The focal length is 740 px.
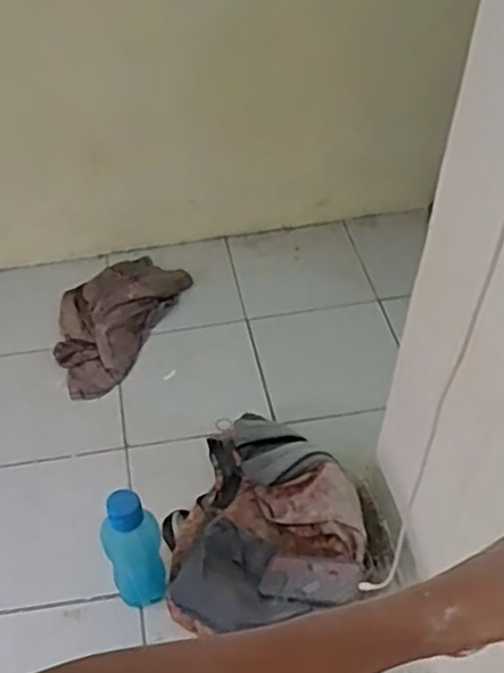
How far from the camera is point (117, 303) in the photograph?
1774 mm

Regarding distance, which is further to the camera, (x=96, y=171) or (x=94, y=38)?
(x=96, y=171)

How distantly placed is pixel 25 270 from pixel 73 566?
88.1 centimetres

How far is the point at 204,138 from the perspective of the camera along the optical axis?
1.74m

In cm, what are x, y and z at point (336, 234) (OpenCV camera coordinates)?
(21.3, -26.2, 197.4)

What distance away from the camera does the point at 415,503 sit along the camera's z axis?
87.9cm

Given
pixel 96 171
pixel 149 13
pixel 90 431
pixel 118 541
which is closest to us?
pixel 118 541

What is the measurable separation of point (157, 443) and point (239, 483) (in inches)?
9.09

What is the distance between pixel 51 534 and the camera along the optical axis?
1393 millimetres

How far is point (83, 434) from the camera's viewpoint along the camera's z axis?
1.53 metres

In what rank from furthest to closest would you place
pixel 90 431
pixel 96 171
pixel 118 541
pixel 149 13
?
pixel 96 171 > pixel 90 431 > pixel 149 13 > pixel 118 541

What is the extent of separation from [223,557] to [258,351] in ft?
1.75

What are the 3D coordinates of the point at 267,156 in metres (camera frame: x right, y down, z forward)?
(0.034, -0.432, 1.832)

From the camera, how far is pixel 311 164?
1882 mm

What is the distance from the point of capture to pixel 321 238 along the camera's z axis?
197.8 cm

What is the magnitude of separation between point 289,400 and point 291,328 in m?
0.21

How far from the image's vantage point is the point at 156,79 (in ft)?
5.08

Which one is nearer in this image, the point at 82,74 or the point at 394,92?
the point at 82,74

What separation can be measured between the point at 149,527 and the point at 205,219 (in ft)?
3.33

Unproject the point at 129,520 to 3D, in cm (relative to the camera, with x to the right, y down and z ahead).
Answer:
(-18.5, 27.8, 109.7)

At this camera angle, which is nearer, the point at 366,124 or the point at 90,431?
the point at 90,431

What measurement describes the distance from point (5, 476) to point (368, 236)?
3.536 feet

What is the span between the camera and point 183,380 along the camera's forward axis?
1627 millimetres
